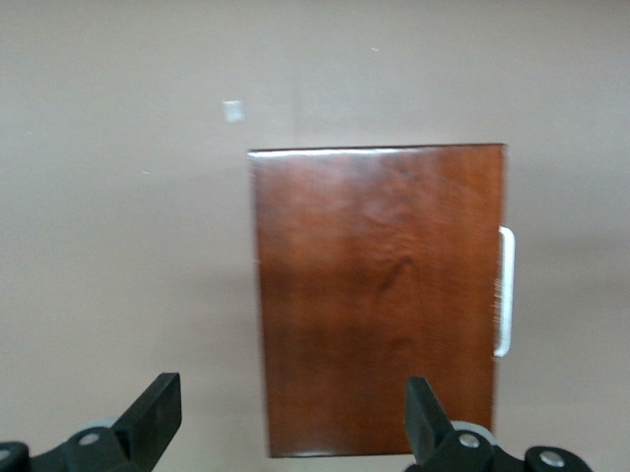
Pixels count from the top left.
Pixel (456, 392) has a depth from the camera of 0.42 meters.
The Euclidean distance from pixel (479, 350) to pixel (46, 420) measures 0.71 meters.
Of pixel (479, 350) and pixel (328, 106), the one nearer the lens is pixel (479, 350).
